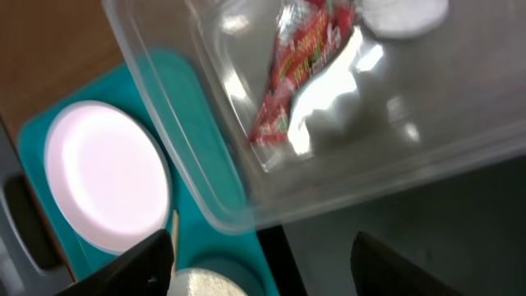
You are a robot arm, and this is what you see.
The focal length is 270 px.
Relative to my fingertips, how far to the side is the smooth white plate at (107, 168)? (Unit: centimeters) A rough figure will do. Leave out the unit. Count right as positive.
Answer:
-19
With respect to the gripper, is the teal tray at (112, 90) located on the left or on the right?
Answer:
left
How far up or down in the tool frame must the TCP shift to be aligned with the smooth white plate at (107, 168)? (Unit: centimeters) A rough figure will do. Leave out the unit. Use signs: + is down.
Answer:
9
